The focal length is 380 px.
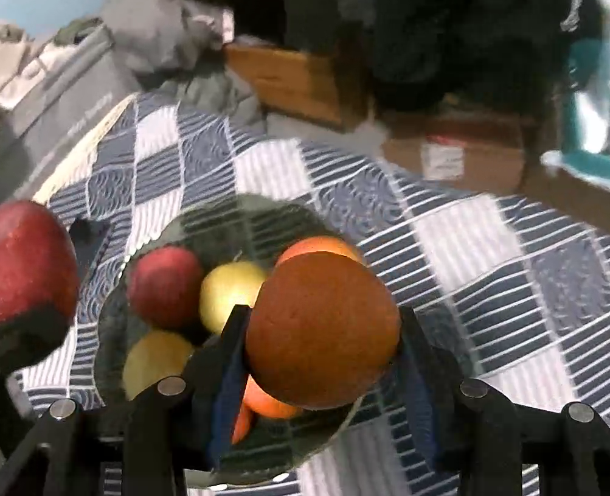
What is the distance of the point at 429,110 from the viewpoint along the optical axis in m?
0.728

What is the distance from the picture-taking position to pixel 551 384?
8.75 inches

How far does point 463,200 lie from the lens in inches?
11.54

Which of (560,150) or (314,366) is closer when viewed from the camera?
(314,366)

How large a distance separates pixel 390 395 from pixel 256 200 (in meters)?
0.213

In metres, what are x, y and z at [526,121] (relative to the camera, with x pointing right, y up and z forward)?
(0.421, 0.235, 0.594)

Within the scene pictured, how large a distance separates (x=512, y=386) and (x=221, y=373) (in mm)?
227

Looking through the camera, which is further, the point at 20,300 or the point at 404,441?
the point at 404,441

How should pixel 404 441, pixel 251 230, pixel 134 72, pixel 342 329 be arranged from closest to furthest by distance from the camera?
pixel 342 329
pixel 404 441
pixel 251 230
pixel 134 72

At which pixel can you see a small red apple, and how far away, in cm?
(165, 286), 28.3 cm

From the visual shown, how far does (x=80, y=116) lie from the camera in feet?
1.607

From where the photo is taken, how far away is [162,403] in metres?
0.073

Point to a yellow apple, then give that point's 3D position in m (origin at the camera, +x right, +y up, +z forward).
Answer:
(232, 292), at (-0.053, -0.032, 0.267)

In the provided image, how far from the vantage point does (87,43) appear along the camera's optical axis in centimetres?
44.1

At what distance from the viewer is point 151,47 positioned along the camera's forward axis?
66.0 centimetres

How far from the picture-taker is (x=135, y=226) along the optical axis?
40.7cm

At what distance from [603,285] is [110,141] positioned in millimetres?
611

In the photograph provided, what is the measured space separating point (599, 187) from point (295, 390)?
445mm

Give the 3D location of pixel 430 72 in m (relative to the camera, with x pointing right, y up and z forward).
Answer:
(0.182, 0.253, 0.482)
